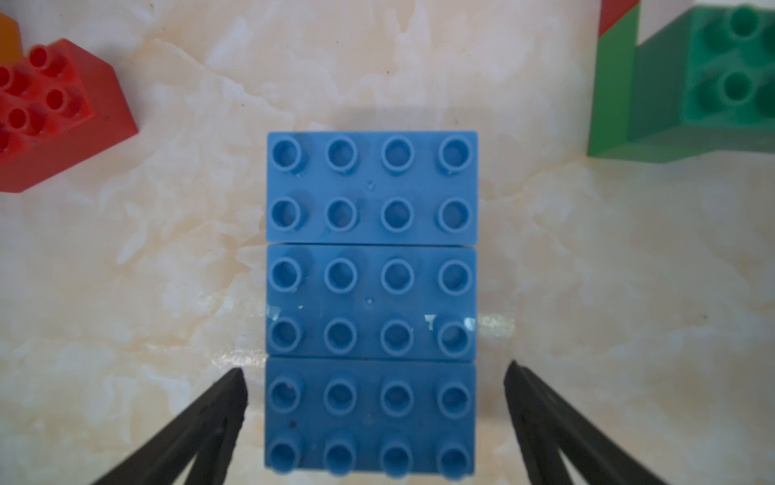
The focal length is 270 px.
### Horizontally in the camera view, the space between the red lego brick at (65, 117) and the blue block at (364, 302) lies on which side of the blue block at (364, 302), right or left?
left

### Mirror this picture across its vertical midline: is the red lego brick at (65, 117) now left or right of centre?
right

